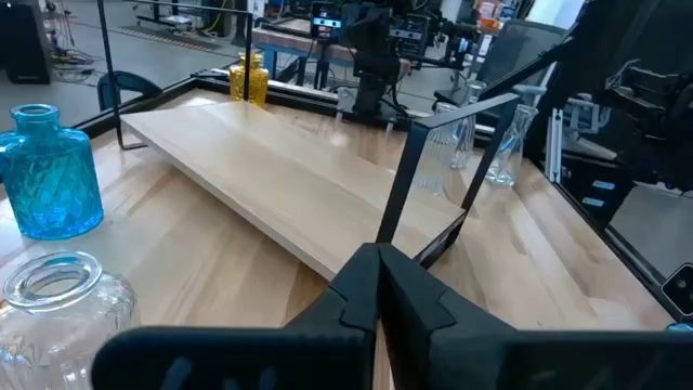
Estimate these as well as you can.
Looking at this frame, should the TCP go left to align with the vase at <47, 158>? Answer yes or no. Yes
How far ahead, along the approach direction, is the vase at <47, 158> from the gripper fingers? Close to 17.4 cm.
